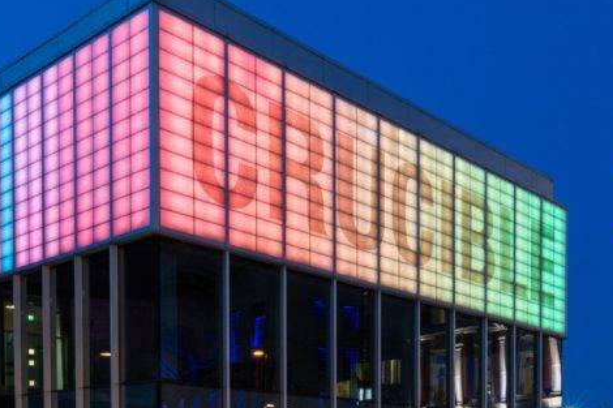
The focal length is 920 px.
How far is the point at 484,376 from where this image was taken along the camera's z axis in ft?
77.4

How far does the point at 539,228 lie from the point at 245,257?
461 inches

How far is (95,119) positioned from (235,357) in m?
5.17

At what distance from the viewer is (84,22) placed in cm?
1893

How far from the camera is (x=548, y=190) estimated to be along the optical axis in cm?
2702

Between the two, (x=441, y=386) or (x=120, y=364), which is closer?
(x=120, y=364)

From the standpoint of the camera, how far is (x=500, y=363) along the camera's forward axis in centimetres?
2429

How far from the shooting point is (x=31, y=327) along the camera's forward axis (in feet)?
65.4

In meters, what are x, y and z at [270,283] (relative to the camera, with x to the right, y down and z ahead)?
(-0.70, 1.59, 18.52)

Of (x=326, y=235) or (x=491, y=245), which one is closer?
(x=326, y=235)

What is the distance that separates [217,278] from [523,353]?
1130 centimetres

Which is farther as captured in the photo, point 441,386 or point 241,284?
point 441,386

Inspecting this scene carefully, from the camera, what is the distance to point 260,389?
59.2 feet

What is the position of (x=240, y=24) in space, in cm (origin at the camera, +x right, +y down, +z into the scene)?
(-122, -345, 1861)

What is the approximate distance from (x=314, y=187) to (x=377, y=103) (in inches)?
126

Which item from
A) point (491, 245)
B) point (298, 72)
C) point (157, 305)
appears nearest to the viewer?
point (157, 305)

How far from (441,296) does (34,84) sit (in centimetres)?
1033

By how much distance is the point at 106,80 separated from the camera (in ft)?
59.2

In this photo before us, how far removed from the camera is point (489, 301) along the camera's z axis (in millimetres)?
24143

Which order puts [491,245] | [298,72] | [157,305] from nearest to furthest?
[157,305] → [298,72] → [491,245]

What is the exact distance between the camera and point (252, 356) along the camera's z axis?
1792 centimetres

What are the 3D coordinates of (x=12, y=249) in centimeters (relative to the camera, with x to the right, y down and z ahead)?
(-612, 101, 2051)

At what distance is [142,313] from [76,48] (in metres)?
5.61
